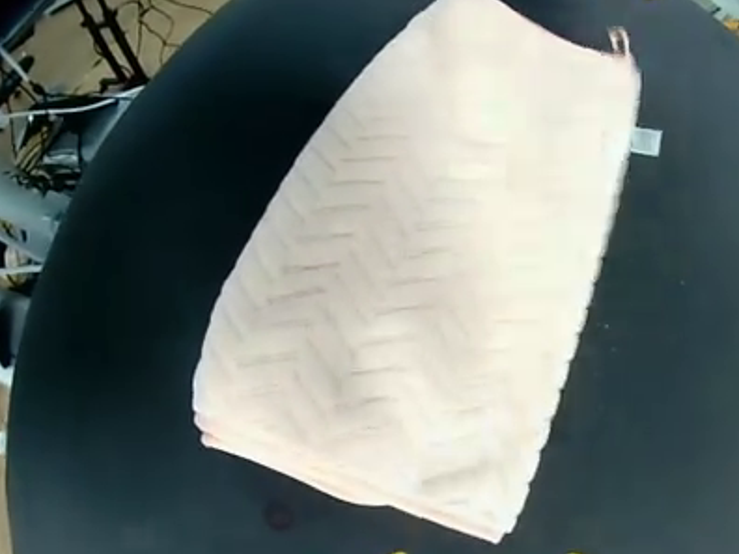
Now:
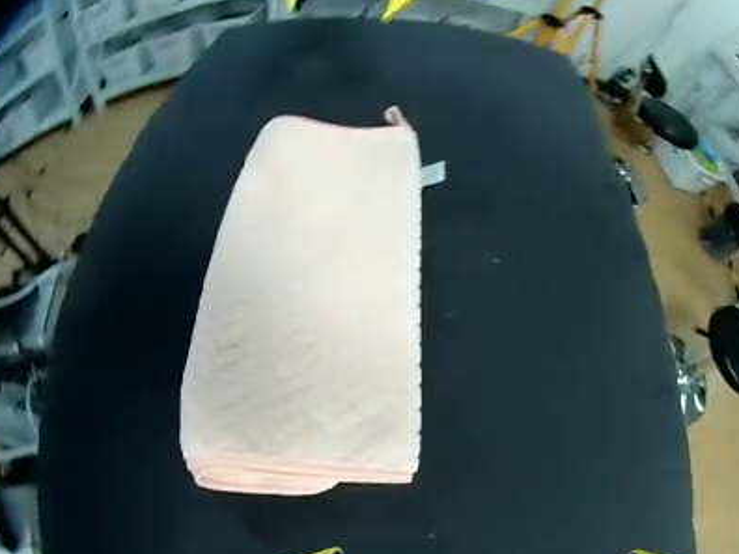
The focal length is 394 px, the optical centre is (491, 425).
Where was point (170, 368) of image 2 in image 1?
[220, 253]
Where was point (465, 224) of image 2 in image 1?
[652, 218]
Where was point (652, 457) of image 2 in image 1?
out of view
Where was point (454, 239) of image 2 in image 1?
[636, 231]
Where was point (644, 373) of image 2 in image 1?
out of view
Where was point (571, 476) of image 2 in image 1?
out of view
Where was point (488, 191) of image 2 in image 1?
[685, 189]
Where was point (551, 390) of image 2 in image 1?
[669, 459]
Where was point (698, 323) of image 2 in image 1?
out of view
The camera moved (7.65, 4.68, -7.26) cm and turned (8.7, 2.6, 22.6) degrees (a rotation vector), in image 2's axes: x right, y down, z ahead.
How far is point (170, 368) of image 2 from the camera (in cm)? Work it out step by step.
Match in image 1: (220, 253)
Lens distortion: too large to triangulate
Depth ≈ 25.4 cm
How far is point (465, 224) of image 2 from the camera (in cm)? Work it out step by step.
Match in image 1: (652, 218)
Lens distortion: too large to triangulate
Depth ≈ 36.0 cm
